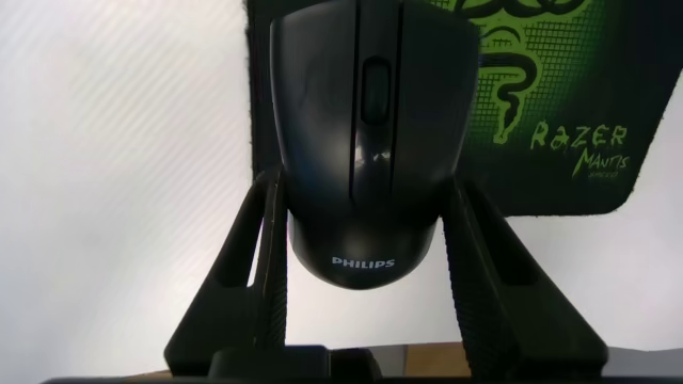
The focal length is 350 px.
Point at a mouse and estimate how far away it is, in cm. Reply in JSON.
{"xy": [376, 58], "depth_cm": 9.1}
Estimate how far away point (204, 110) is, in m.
0.197
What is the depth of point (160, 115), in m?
0.195
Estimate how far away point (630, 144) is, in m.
0.241
